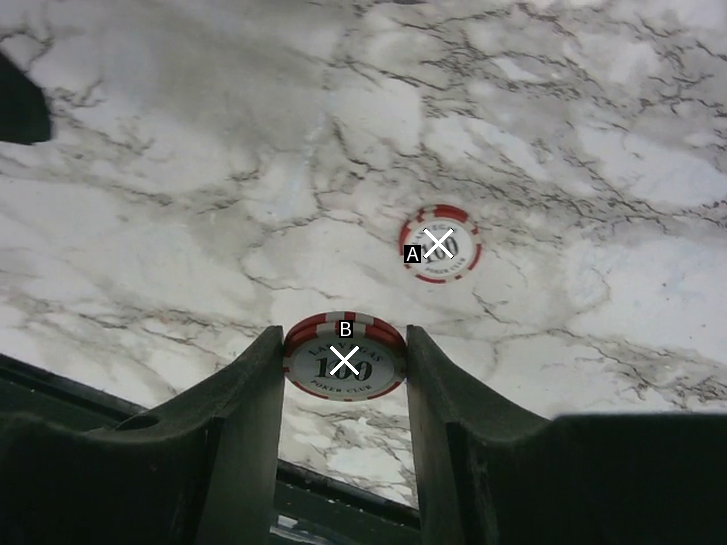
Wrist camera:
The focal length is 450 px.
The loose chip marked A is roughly four centimetres across.
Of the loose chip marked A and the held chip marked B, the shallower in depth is the held chip.
